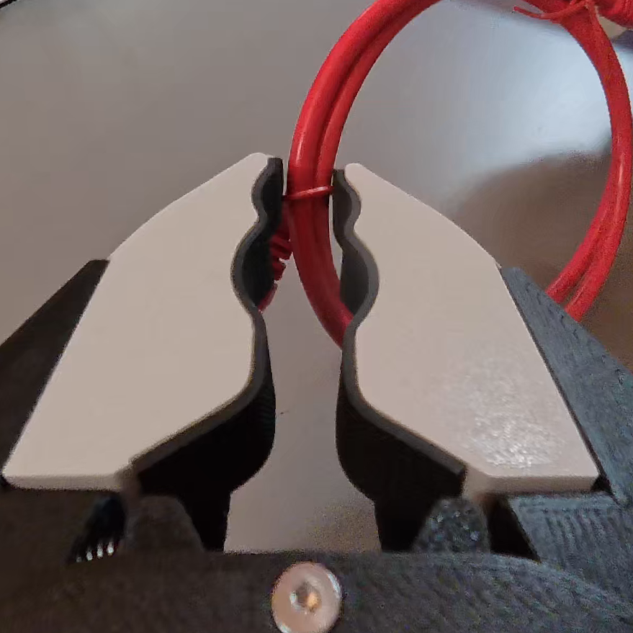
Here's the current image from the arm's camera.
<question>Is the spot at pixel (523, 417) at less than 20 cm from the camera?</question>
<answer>Yes</answer>
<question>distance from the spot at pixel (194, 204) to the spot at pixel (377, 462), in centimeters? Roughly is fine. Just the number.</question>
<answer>6</answer>
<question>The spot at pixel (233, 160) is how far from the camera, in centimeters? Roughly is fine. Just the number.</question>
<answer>27</answer>
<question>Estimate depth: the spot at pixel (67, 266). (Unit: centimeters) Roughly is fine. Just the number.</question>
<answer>24</answer>
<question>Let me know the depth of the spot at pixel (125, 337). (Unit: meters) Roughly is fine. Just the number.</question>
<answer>0.08</answer>
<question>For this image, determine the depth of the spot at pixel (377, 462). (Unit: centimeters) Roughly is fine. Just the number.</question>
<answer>8</answer>
